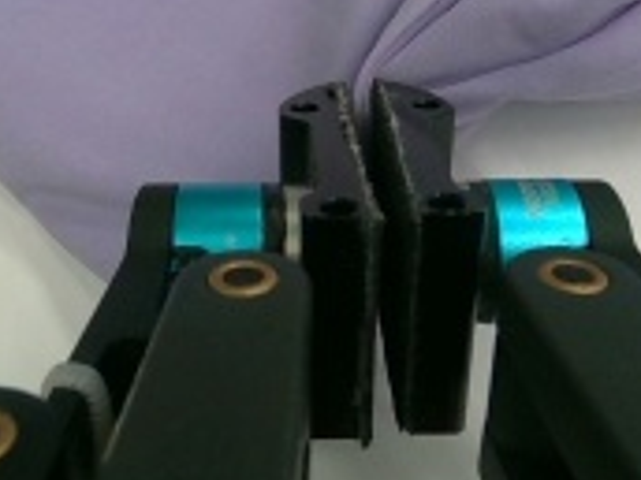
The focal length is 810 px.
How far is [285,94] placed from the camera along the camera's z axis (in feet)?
0.364

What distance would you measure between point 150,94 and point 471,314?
0.193ft

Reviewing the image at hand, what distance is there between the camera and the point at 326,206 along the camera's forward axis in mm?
80

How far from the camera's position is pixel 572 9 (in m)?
0.100

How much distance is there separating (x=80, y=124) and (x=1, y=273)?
0.025m

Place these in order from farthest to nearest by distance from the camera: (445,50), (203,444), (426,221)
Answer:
(445,50) → (426,221) → (203,444)

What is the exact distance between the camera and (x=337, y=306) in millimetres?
80

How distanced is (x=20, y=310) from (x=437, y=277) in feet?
0.217

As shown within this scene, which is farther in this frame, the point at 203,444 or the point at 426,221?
the point at 426,221

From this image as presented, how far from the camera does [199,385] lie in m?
0.058

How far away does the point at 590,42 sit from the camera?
102 mm

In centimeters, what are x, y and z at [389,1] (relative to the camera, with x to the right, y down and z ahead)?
(0.9, -3.3, 11.1)

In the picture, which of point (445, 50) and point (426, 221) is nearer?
point (426, 221)

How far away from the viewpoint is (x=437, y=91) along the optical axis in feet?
0.349

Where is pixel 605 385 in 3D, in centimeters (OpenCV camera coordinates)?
(2.0, 1.0, 5.8)

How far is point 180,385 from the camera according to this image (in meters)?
0.058

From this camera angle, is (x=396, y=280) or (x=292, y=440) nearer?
(x=292, y=440)

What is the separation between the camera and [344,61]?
0.110 meters

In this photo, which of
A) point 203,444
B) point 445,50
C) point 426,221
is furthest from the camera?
point 445,50

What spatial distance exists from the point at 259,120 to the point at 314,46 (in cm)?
1.4

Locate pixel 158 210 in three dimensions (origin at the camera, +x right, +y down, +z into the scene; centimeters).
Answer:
(-1.6, -0.3, 8.2)
